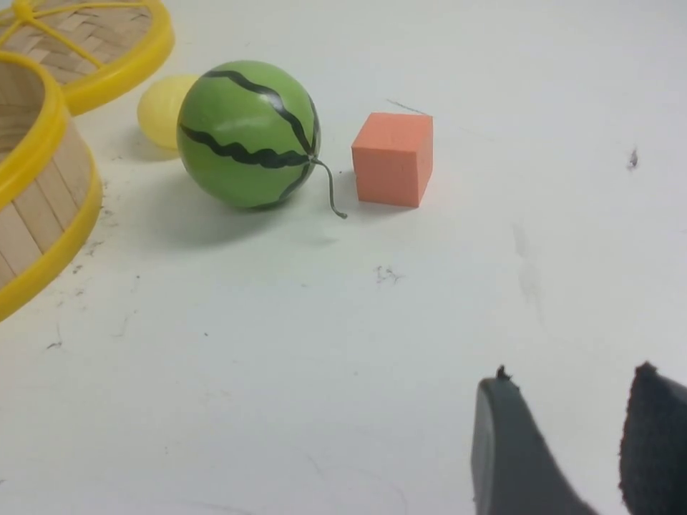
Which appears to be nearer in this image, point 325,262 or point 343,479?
point 343,479

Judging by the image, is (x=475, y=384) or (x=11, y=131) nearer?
(x=475, y=384)

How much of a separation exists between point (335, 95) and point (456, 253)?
0.594 feet

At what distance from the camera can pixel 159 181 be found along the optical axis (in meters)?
0.401

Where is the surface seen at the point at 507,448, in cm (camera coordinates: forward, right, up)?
(9.1, 2.3, -2.7)

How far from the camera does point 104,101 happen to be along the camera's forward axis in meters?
0.486

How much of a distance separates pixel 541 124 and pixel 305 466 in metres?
0.253

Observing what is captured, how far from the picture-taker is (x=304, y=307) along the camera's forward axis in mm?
305

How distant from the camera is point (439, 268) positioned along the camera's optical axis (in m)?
0.314

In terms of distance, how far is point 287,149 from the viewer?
32.6cm

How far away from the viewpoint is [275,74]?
0.334m

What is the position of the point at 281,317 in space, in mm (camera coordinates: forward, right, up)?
(302, -29, -28)

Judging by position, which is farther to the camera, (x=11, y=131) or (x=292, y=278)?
(x=11, y=131)

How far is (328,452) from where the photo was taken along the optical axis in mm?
247

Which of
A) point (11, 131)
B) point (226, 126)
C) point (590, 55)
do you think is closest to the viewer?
point (226, 126)

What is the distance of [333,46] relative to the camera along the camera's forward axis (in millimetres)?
508

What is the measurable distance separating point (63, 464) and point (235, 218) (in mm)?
158

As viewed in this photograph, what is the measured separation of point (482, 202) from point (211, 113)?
14.7 centimetres

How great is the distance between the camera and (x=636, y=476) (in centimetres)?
10.7

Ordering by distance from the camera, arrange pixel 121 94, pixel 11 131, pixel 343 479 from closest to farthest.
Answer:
pixel 343 479 < pixel 11 131 < pixel 121 94

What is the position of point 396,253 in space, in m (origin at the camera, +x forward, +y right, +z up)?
(0.325, 0.026, 0.002)

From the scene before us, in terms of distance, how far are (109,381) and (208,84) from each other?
0.152 metres

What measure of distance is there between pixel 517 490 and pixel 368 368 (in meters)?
0.192
